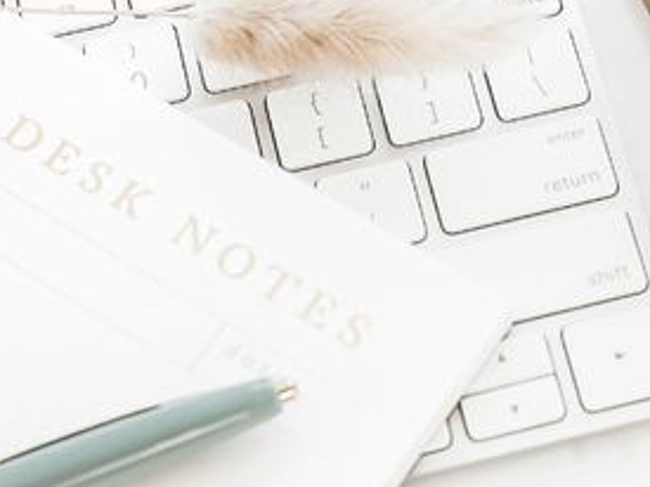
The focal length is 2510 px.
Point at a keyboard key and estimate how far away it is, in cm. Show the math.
Position in the image: (556, 263)
Endpoints: (450, 265), (641, 258)
Size in the image = sqrt((641 - 450)**2 + (265 - 258)**2) = 191 px
Physical size ~ 3.3 cm
Depth = focal length * physical size / size in the image = 2510 * 3.3 / 191 = 43.4 cm
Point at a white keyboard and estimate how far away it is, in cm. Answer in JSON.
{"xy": [417, 133], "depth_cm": 43.8}
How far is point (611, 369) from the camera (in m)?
0.423
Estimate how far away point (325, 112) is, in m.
0.440
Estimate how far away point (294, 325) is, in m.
0.421
